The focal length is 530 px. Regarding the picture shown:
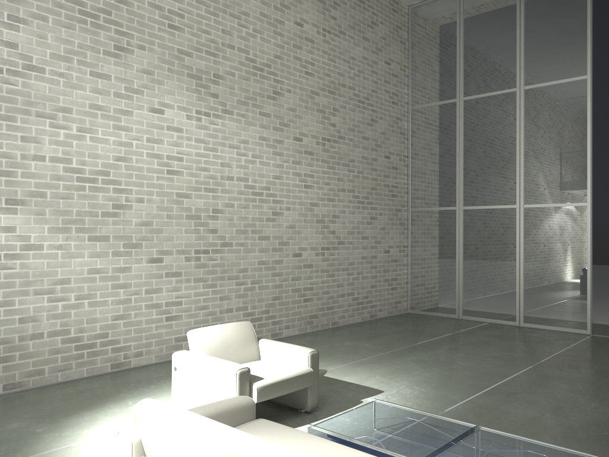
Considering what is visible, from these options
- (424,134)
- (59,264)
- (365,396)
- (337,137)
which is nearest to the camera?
(365,396)

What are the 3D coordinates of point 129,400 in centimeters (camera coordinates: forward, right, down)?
(480, -159, 157)

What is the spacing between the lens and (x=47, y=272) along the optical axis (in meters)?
5.25

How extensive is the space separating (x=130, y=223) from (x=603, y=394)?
5181 millimetres

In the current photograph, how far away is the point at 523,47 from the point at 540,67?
0.47 meters

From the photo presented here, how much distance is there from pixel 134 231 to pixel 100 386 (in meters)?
1.70

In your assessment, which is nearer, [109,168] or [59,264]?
[59,264]

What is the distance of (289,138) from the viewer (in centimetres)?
785

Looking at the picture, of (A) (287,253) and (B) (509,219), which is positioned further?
(B) (509,219)

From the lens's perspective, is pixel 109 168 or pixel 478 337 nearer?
pixel 109 168

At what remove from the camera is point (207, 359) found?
4.13m

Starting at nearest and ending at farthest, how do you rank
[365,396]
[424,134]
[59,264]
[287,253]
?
[365,396], [59,264], [287,253], [424,134]

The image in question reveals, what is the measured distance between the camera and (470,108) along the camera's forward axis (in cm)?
945

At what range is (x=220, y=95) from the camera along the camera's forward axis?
688 centimetres

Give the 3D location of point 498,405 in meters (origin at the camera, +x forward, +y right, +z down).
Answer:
(4.72, 1.74, 1.58)

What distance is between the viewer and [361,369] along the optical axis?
5965mm

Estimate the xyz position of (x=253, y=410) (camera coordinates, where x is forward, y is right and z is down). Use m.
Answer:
(3.16, -0.30, 1.09)

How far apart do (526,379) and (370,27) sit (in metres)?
6.53

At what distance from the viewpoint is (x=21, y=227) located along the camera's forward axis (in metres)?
5.08

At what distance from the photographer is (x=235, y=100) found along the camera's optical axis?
23.2ft

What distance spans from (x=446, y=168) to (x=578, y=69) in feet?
8.63

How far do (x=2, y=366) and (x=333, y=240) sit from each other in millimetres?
5056

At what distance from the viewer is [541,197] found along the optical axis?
8618 mm
